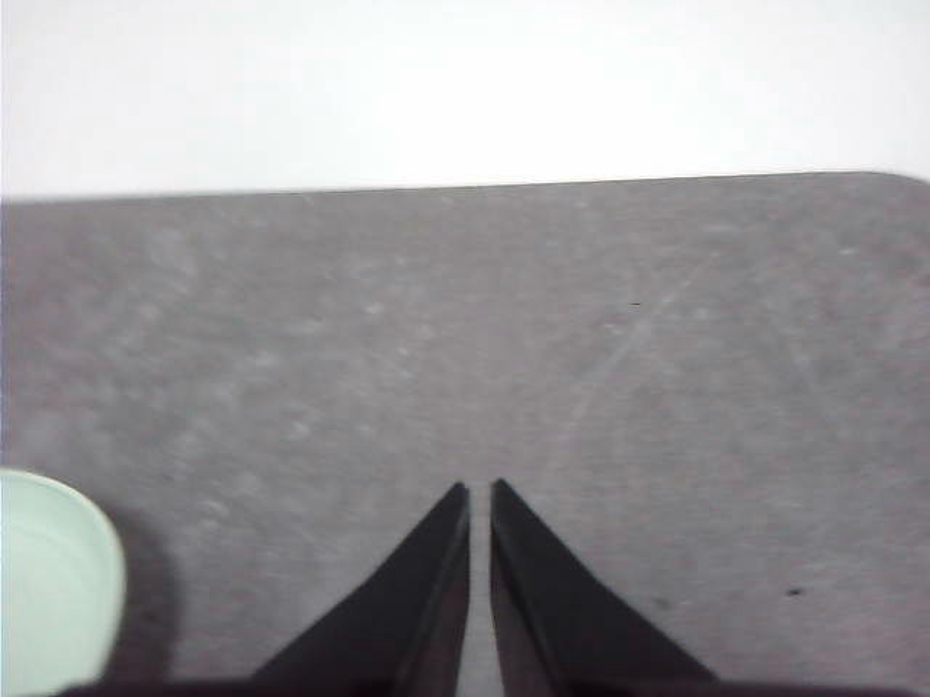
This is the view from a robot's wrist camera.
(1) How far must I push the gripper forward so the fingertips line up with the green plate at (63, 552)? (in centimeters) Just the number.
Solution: 11.0
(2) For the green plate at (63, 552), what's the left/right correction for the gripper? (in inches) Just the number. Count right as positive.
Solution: -6.5
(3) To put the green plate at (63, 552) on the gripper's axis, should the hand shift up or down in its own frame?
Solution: down
